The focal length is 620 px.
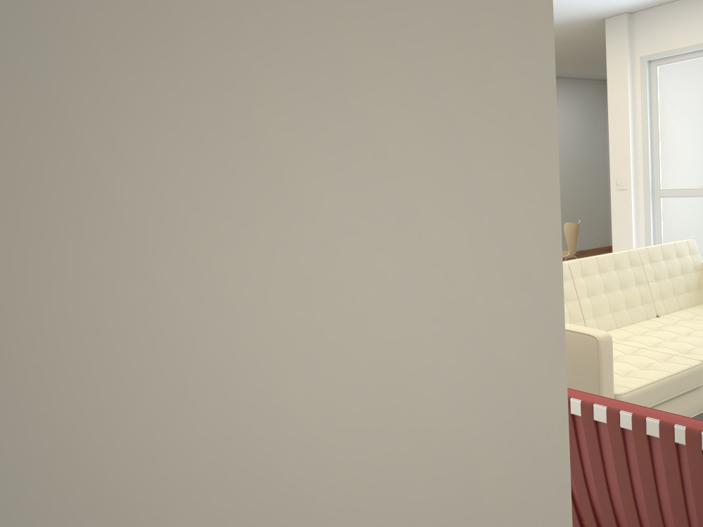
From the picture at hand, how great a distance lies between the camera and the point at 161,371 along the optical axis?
362 millimetres

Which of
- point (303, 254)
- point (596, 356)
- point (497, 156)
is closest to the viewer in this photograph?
point (303, 254)

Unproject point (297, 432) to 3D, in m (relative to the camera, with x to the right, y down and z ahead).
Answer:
(-0.04, 0.11, 0.42)

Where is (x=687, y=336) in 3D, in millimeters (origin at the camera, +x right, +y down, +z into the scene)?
(2099, 456, 3924)

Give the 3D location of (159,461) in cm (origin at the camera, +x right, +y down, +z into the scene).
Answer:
(-11, 11, 37)

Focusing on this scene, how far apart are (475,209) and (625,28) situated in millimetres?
7173

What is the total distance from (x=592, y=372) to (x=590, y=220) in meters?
9.15

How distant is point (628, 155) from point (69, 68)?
7.25 meters

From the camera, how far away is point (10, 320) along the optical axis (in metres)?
0.32

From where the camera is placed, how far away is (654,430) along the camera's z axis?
1756mm

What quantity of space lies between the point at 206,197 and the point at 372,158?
12cm

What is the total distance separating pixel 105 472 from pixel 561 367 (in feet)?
1.27

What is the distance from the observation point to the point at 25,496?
328 mm

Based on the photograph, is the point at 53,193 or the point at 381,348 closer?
the point at 53,193

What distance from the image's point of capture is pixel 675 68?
20.9 ft

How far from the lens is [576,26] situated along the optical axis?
707cm

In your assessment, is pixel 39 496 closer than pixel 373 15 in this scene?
Yes

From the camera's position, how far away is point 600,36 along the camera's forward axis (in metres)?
7.66

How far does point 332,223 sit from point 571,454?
186cm

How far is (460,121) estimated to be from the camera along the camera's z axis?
0.48 m

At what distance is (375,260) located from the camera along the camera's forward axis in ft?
1.44

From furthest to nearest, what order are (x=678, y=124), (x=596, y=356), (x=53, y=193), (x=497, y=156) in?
1. (x=678, y=124)
2. (x=596, y=356)
3. (x=497, y=156)
4. (x=53, y=193)

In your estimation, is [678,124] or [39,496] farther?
[678,124]
